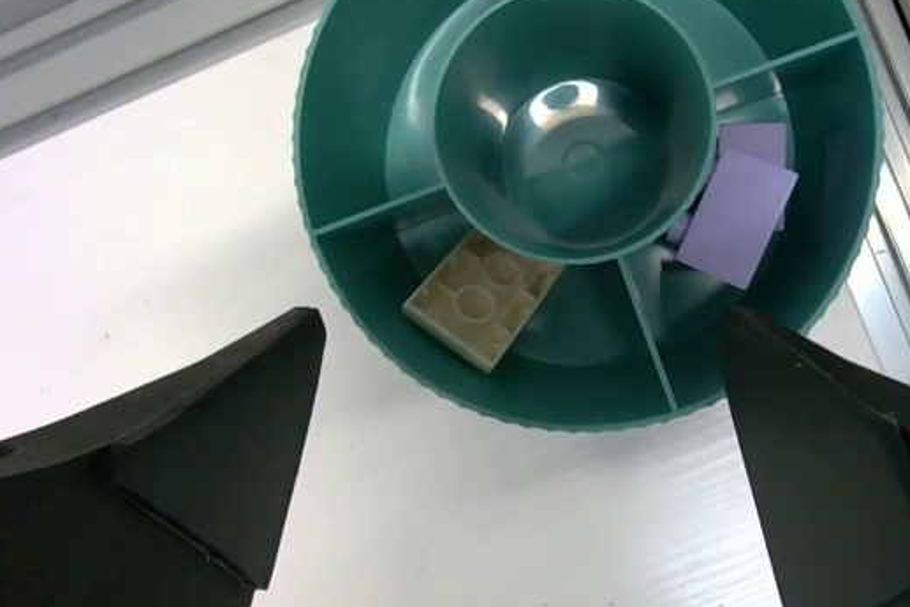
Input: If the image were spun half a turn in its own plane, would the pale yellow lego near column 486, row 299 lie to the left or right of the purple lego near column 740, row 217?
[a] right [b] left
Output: a
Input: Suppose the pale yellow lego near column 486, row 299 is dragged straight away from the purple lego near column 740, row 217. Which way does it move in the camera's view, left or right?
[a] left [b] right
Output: a
